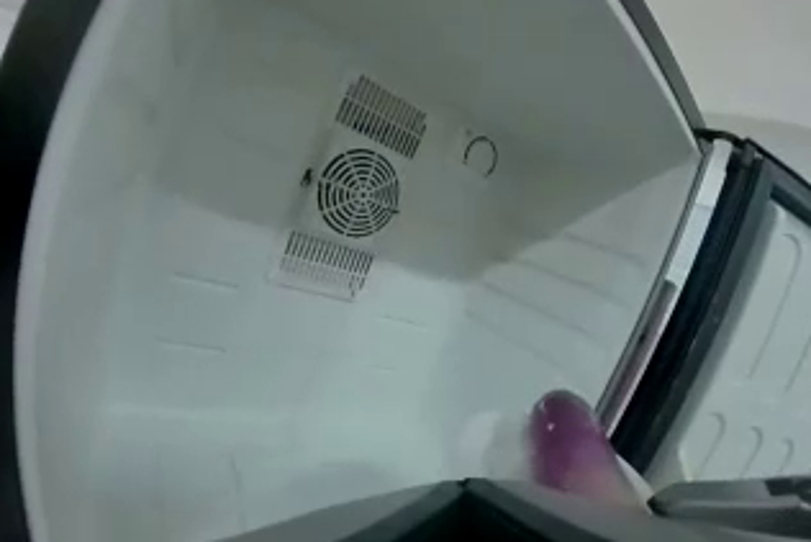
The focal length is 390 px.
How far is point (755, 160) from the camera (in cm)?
27.8
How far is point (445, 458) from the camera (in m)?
0.454
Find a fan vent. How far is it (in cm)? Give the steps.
Location: (358, 191)
Edge pixels: (358, 150), (358, 237)
Apparent size = 237 − 150 = 87 px
Physical size ≈ 8.4 cm
Depth = focal length × physical size / apparent size = 390 × 8.4 / 87 = 37.7 cm
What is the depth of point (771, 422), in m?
0.330
